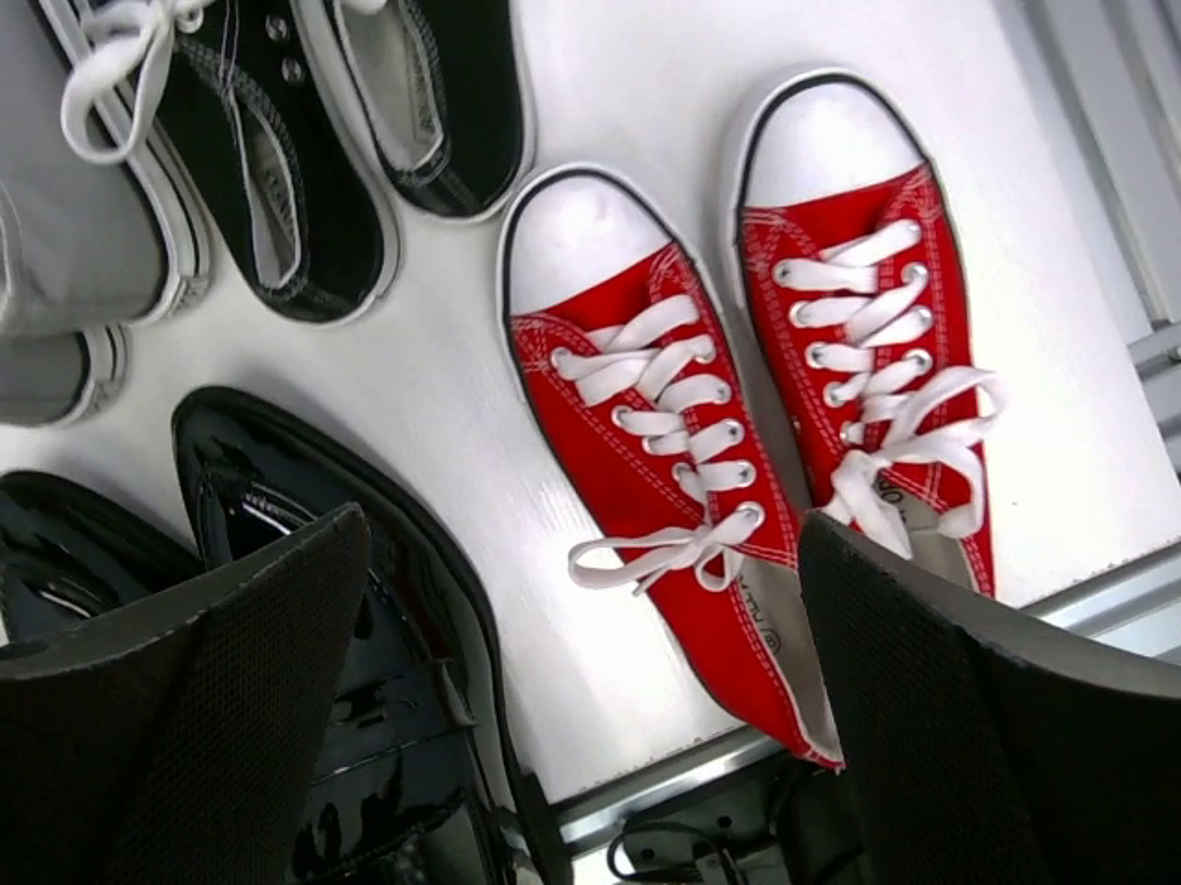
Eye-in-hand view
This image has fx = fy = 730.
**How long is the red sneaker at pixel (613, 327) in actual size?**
220 millimeters

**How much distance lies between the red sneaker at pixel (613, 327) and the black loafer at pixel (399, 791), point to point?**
187 millimeters

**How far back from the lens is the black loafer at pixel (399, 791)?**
258 millimeters

